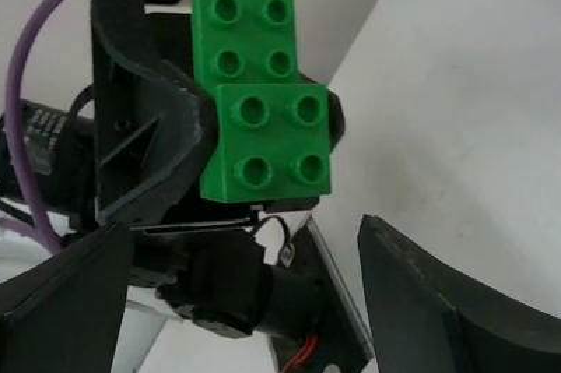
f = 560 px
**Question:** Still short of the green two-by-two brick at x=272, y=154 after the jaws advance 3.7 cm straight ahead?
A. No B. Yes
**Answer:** A

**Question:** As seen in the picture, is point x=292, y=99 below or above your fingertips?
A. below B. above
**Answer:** B

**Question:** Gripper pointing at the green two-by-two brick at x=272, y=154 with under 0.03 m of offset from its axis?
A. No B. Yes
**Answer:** B

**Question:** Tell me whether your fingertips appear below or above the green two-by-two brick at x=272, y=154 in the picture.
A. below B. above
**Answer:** A

